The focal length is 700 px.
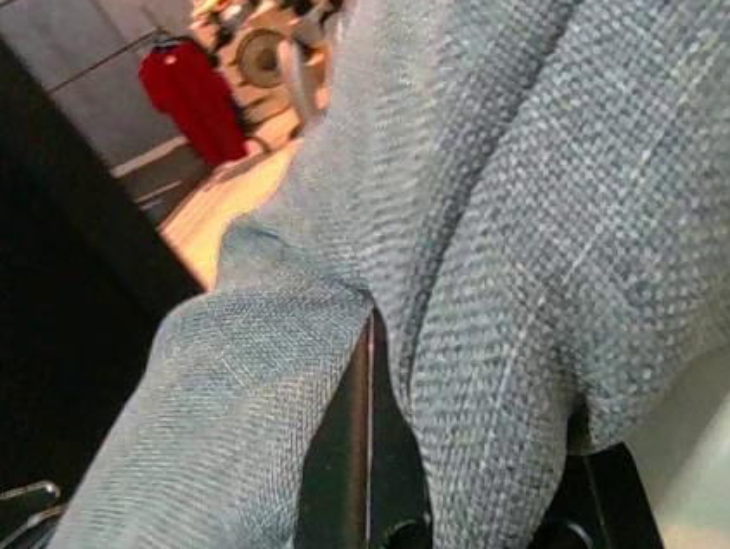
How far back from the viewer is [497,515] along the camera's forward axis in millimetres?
64

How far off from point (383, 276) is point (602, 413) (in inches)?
0.94

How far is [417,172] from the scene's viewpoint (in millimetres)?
65

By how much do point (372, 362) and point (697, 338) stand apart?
34 mm

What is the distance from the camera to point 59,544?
136 mm

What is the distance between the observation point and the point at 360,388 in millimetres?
77

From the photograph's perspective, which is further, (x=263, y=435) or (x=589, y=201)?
(x=263, y=435)

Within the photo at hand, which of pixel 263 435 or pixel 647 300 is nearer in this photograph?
pixel 647 300

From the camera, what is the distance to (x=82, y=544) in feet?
0.425

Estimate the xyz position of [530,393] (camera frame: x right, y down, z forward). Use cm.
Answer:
(1.4, 1.0, 6.1)

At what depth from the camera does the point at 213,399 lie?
121mm

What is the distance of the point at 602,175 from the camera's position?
0.056m

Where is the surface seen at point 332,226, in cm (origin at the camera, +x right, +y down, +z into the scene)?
(-0.5, -0.8, 11.9)

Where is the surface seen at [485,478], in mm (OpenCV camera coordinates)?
(11, 18, 63)

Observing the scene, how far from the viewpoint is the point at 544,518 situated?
0.222 ft

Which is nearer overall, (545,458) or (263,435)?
(545,458)

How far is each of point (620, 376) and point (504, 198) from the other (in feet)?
0.061

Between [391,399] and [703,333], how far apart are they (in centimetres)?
3.1

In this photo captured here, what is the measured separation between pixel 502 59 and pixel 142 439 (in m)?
0.099

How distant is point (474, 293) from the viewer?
0.061 m
